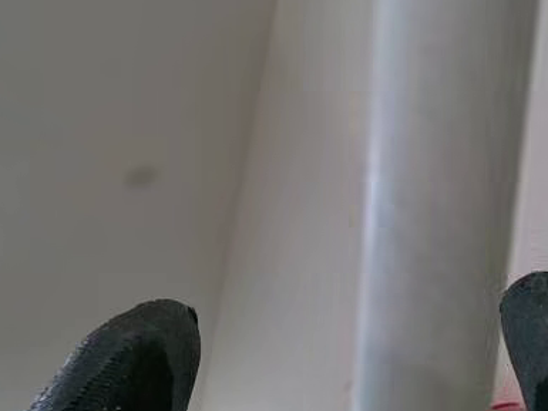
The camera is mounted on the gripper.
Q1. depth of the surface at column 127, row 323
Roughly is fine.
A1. Estimated at 83 mm.

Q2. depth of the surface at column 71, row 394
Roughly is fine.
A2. Estimated at 66 mm.

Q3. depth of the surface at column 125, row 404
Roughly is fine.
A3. Estimated at 69 mm.

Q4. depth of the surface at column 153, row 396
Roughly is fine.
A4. Estimated at 74 mm.

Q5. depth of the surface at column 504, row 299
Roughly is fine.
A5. Estimated at 93 mm.

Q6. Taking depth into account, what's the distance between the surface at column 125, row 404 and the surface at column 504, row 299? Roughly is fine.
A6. I get 62 mm.

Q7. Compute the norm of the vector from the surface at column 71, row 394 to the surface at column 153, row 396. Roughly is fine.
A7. It's about 12 mm.

